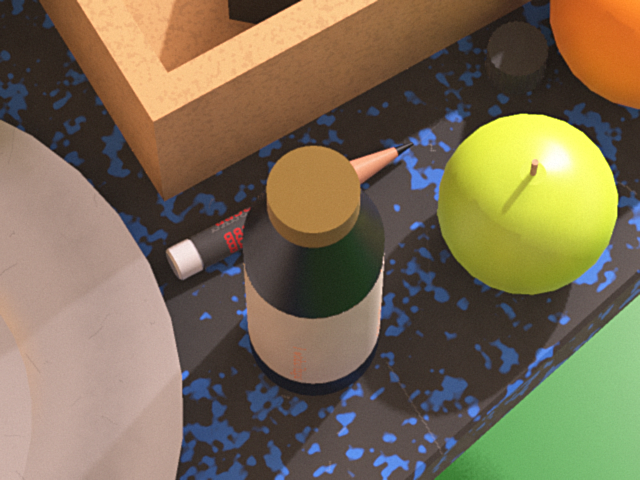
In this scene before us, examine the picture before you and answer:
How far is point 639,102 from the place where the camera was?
3.358ft

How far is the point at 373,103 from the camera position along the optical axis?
1.058 m

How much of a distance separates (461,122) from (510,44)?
35 mm

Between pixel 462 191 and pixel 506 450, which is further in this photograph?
pixel 506 450

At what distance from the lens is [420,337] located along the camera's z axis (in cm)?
102.5

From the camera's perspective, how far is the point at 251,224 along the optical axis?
0.926m

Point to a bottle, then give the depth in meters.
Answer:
(313, 273), 0.913 meters

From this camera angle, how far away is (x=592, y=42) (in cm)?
101.0

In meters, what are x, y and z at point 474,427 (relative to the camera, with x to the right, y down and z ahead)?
(0.056, 0.068, 1.017)

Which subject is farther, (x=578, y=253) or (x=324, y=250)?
(x=578, y=253)

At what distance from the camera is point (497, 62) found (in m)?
1.046

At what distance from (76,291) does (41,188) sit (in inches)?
1.66

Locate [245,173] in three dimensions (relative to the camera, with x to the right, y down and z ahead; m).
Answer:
(-0.028, -0.025, 1.048)

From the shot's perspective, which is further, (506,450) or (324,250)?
(506,450)

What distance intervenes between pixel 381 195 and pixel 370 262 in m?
0.123

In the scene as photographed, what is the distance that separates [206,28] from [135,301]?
0.385 feet

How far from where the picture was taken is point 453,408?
3.330 ft

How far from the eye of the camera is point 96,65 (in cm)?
102.6
